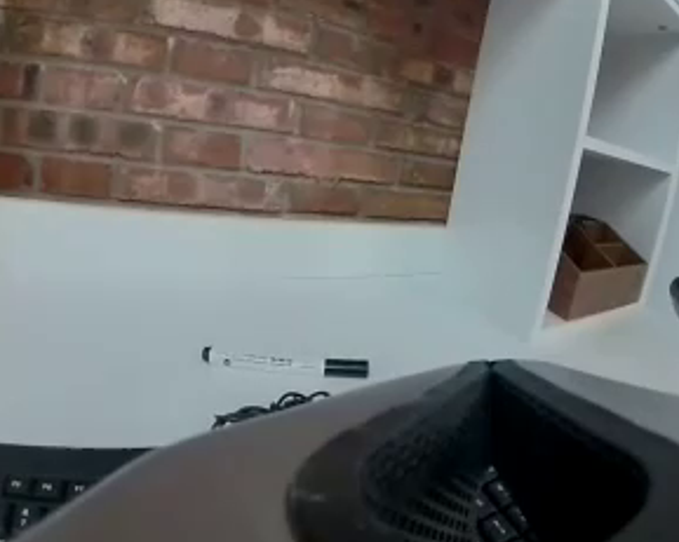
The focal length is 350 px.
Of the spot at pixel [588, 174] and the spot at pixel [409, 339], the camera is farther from the spot at pixel [588, 174].
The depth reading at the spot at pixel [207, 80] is 46.9 cm.
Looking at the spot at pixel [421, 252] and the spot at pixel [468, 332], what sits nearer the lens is the spot at pixel [468, 332].
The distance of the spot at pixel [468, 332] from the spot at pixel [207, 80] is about 48.0 cm.
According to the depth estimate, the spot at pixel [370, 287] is 52.0 cm from the camera.
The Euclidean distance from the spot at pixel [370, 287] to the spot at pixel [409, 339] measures 13.6 cm.
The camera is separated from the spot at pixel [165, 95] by 46.6 cm.
